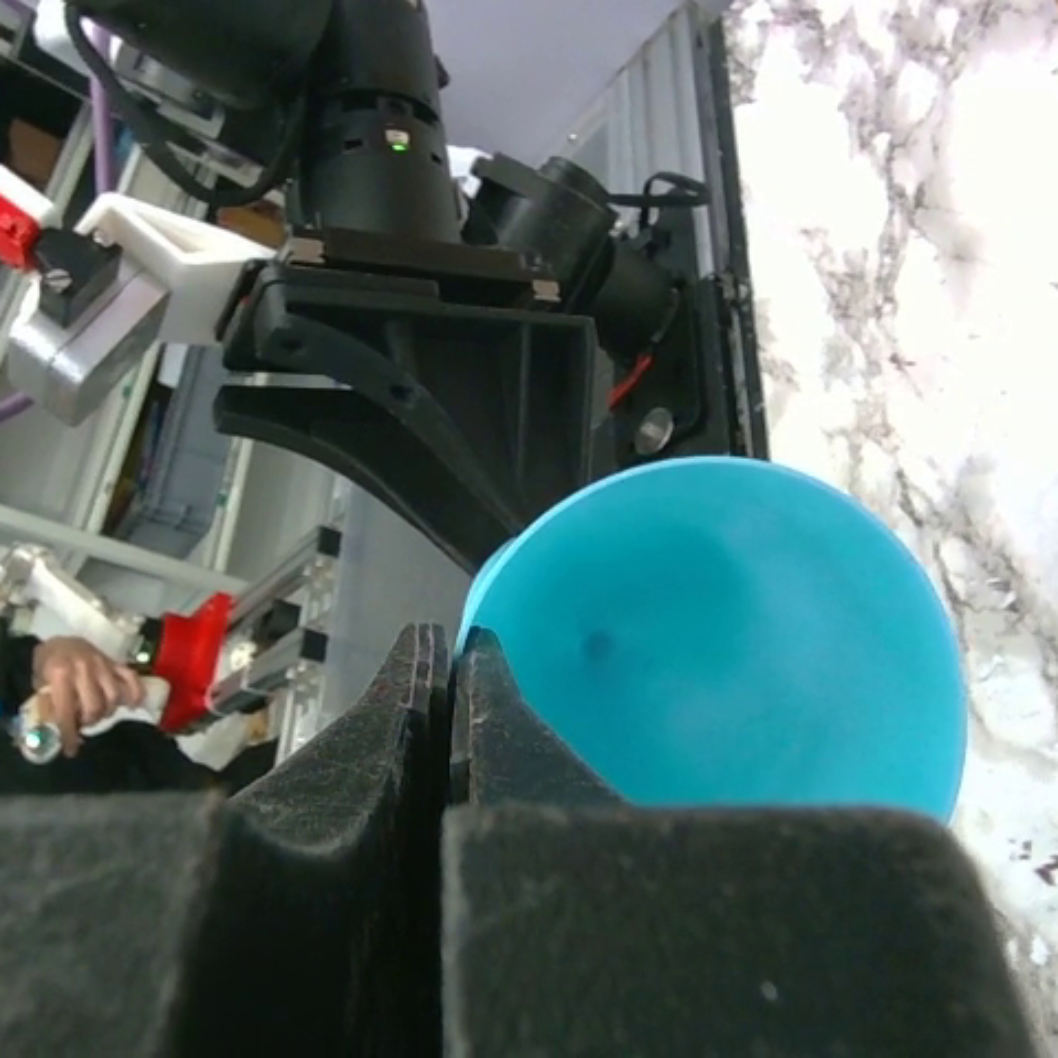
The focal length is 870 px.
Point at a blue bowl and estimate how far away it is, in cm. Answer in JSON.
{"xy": [726, 633], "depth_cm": 16.9}
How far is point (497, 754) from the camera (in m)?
0.087
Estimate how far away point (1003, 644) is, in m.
0.317
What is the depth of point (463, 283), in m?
0.256
